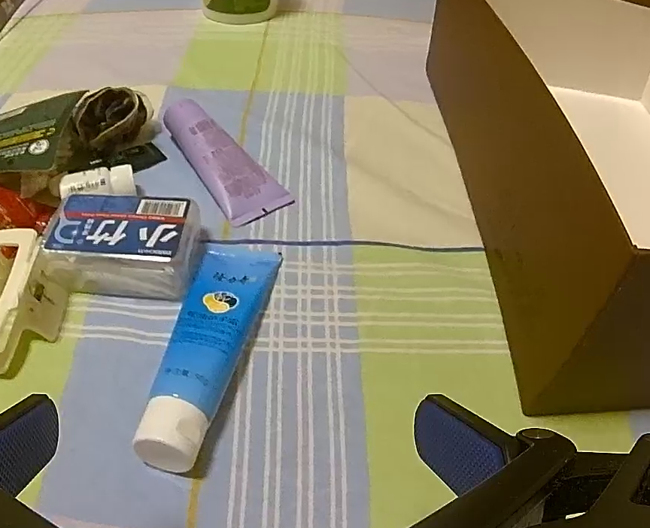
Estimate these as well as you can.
Which is the far one, the spot at column 271, row 142 or the spot at column 261, row 384? Reply in plain English. -> Looks like the spot at column 271, row 142.
If I'm looking through this camera, how far away is the spot at column 192, row 409? Reply in plain English. -> Looks like 22.6 centimeters.
How far away from the viewer does the spot at column 332, row 396 sit? Reply in plain English. -> I'd say 26.5 centimeters.
